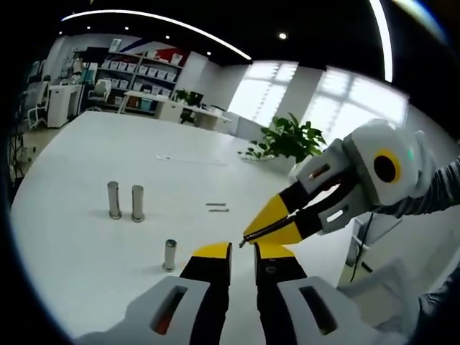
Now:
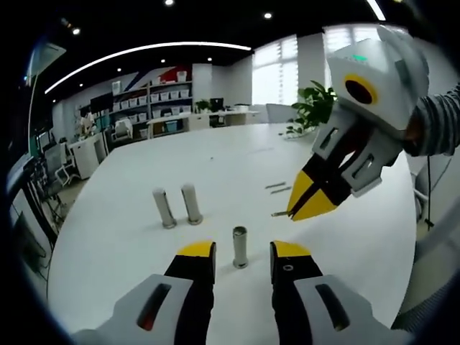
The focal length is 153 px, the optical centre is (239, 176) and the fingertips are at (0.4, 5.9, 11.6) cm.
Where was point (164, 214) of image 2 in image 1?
[113, 204]
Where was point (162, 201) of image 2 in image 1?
[113, 192]
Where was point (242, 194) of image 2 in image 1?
[184, 205]
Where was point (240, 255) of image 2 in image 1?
[169, 261]
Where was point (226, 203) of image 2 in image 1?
[168, 209]
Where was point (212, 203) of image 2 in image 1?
[155, 206]
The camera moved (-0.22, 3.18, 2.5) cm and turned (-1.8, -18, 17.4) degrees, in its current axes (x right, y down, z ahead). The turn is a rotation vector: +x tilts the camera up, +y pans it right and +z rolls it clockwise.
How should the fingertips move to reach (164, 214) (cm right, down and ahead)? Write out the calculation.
Match in image 1: (113, 204)
Lens distortion: too large to triangulate
Depth by eye ≈ 20.7 cm
Right of the camera ≈ -11.3 cm
Down from the camera ≈ 5.8 cm
Offset = (right, down, depth) - fingertips = (-11.3, 5.8, 20.7) - (0.4, 5.9, 11.6) = (-11.7, -0.1, 9.1) cm
If I closed now, would that point be between the fingertips? no
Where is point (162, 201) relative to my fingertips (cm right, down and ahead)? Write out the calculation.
Match in image 1: (113, 192)
Lens distortion: too large to triangulate
Depth by eye ≈ 19.8 cm
Right of the camera ≈ -11.1 cm
Down from the camera ≈ 3.7 cm
Offset = (right, down, depth) - fingertips = (-11.1, 3.7, 19.8) - (0.4, 5.9, 11.6) = (-11.5, -2.2, 8.2) cm
If I closed now, would that point be between the fingertips? no
